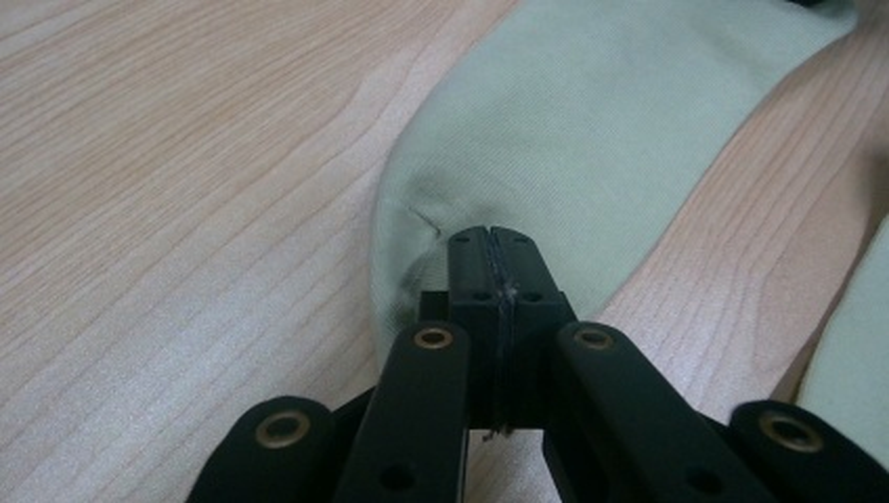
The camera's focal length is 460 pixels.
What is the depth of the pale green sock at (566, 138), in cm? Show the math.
Actual size ~ 7.5 cm
Opposite edges: (470, 52), (665, 227)
Size in pixels = sqrt((665 - 470)**2 + (227 - 52)**2) = 262 px
Distance = focal length * actual size / size in pixels = 460 * 7.5 / 262 = 13.2 cm
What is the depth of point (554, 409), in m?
0.075
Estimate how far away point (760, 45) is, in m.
0.139
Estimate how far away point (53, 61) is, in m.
0.130
